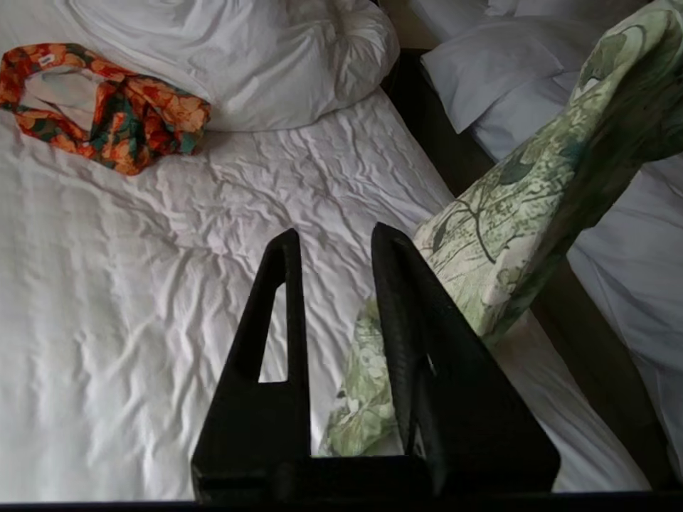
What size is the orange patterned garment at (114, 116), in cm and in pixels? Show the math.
Real span ≈ 44.8 cm
Endpoints: (0, 67), (192, 150)
Span in the image = √((192 − 0)² + (150 − 67)²) = 209 px
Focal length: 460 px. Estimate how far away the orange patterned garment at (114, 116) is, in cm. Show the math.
Depth = focal length × real span ÷ span in the image = 460 × 44.8 ÷ 209 = 98.6 cm
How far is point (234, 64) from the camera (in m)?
1.012
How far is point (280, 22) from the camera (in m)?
1.020
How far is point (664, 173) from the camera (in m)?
1.335
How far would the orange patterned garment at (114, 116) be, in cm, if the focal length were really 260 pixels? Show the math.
Depth = focal length × real span ÷ span in the image = 260 × 44.8 ÷ 209 = 55.7 cm
